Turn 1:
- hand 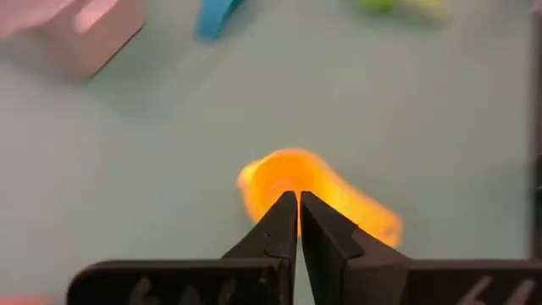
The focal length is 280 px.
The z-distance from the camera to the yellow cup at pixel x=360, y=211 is 229 millimetres.
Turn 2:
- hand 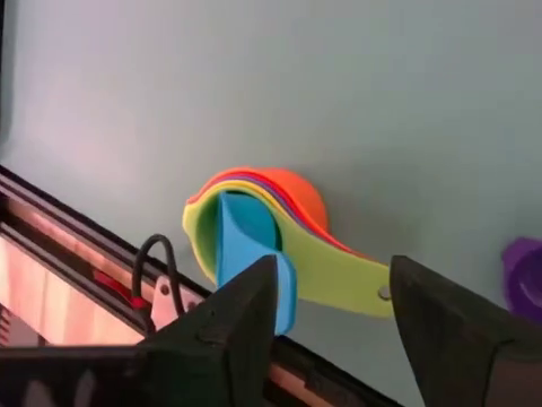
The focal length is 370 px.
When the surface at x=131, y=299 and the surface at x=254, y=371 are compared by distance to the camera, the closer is the surface at x=254, y=371.
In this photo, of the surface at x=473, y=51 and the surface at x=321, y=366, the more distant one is the surface at x=321, y=366.
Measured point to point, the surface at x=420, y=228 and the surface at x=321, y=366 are 125 millimetres apart.
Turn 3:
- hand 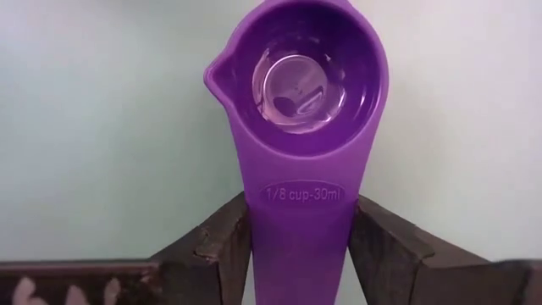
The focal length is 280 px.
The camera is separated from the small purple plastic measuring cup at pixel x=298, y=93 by 98 millimetres.
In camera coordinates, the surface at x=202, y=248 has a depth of 62 millimetres.
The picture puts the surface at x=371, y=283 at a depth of 81 millimetres.
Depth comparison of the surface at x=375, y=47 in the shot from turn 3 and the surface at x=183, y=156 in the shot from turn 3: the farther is the surface at x=183, y=156 in the shot from turn 3.
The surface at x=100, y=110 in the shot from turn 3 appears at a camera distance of 118 millimetres.
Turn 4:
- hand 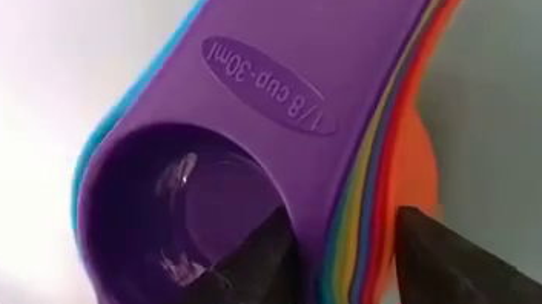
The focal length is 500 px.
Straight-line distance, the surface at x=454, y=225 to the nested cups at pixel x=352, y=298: 67 millimetres.
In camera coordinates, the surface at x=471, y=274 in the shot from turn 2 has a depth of 214 millimetres.
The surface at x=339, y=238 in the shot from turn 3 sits 96 millimetres from the camera.
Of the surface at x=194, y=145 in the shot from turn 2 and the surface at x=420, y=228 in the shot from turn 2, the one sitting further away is the surface at x=194, y=145 in the shot from turn 2.
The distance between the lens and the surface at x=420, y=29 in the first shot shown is 382 millimetres.
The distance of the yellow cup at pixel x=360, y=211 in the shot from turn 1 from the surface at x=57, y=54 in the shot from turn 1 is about 318 millimetres.
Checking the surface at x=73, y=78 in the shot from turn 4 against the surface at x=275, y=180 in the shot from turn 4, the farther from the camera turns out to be the surface at x=73, y=78 in the shot from turn 4.
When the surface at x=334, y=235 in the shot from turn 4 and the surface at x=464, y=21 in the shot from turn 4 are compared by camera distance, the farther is the surface at x=464, y=21 in the shot from turn 4.
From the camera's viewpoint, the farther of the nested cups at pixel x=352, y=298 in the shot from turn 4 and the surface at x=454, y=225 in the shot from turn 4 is the surface at x=454, y=225 in the shot from turn 4.
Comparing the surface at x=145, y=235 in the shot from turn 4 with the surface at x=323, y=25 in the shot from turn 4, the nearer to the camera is the surface at x=323, y=25 in the shot from turn 4.
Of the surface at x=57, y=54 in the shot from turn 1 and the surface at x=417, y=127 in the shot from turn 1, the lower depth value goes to the surface at x=57, y=54 in the shot from turn 1.
